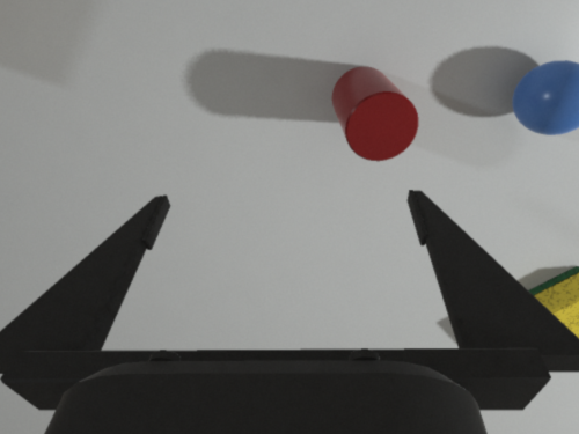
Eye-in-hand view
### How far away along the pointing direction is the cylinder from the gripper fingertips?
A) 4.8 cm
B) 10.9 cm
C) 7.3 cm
C

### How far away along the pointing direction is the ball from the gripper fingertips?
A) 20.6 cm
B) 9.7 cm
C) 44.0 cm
B

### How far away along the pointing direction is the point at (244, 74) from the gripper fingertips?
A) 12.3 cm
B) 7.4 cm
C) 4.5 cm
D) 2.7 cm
A

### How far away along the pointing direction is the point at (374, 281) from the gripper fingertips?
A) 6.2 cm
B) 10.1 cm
B

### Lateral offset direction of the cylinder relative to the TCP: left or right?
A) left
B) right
B

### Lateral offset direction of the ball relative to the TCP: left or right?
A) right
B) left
A

